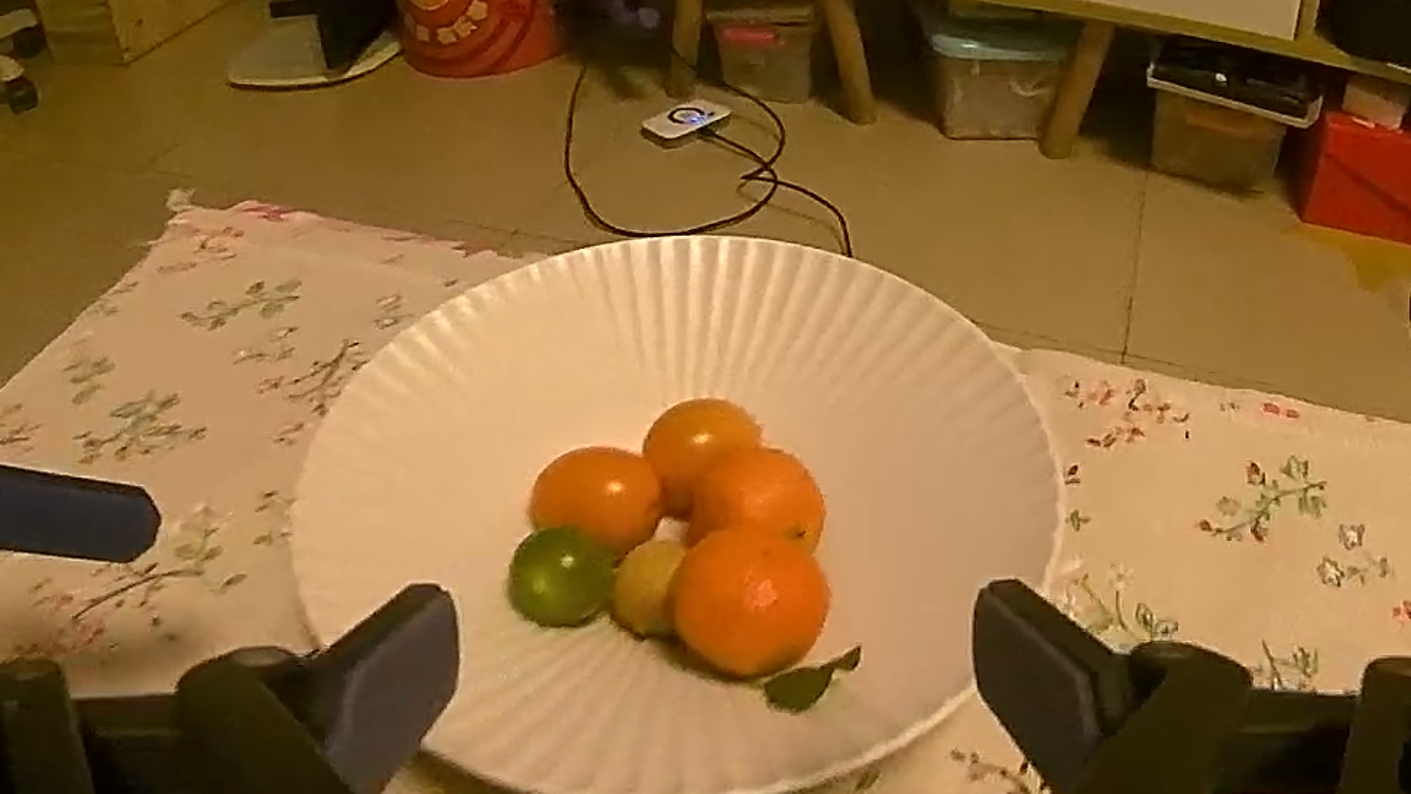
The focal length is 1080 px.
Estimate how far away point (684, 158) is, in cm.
115.9
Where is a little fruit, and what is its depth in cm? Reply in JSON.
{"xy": [597, 491], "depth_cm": 29.7}
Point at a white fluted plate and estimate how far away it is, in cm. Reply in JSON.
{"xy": [920, 431], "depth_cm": 31.9}
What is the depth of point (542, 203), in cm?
111.8
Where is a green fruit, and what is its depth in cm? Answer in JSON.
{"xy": [558, 582], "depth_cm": 27.6}
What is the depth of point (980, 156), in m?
1.144
